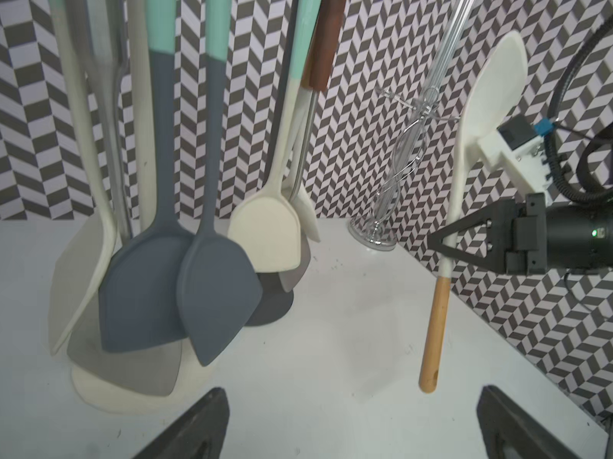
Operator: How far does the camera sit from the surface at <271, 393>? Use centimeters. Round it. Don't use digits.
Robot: Thirty-one centimetres.
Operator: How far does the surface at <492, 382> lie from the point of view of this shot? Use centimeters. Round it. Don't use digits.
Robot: Forty centimetres.
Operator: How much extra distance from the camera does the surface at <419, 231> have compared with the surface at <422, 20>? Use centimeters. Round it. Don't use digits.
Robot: Sixteen centimetres.
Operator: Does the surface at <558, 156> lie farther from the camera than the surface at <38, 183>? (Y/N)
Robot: N.
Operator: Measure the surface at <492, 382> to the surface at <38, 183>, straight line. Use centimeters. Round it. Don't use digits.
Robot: Seventy-eight centimetres.
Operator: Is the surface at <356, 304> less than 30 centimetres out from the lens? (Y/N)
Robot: N.
